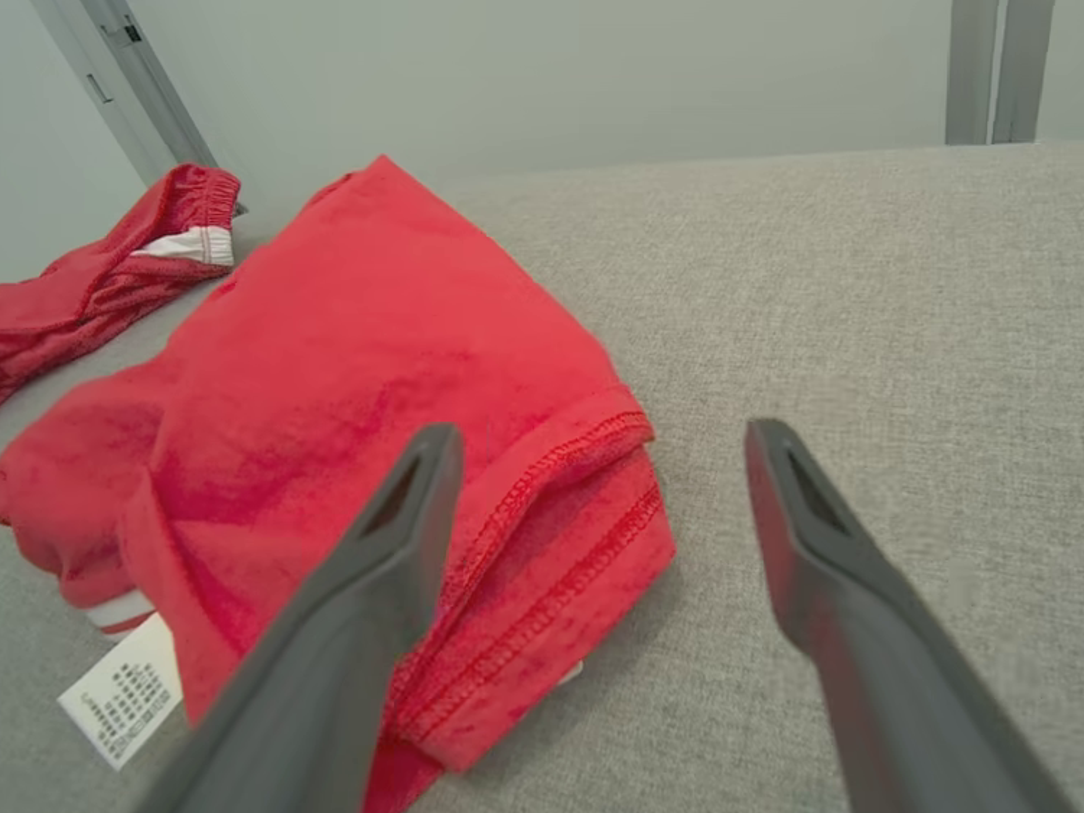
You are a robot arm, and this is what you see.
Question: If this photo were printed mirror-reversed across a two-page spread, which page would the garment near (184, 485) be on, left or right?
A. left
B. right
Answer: B

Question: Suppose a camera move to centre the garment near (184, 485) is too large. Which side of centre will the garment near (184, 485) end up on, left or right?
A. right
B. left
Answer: A

